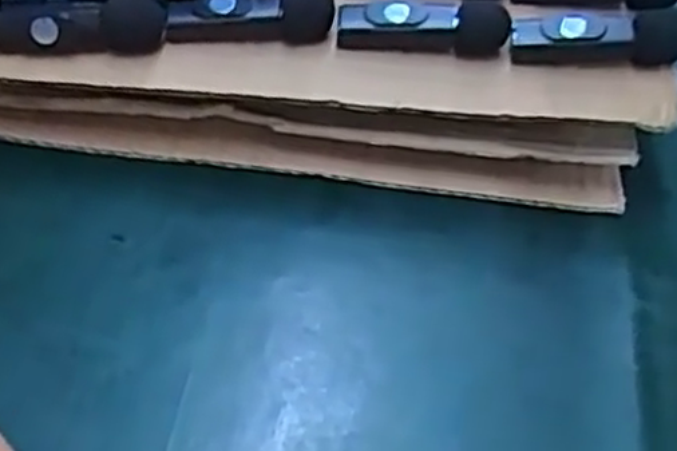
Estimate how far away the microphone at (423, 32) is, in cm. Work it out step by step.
Opposite edges: (337, 25), (510, 30)
Actual span across the view ≈ 6.6 cm
Apparent span = √((510 - 337)² + (30 - 25)²) = 173 px
Focal length ≈ 930 px
Distance from the camera = focal length · actual span / apparent span = 930 · 6.6 / 173 = 35.5 cm
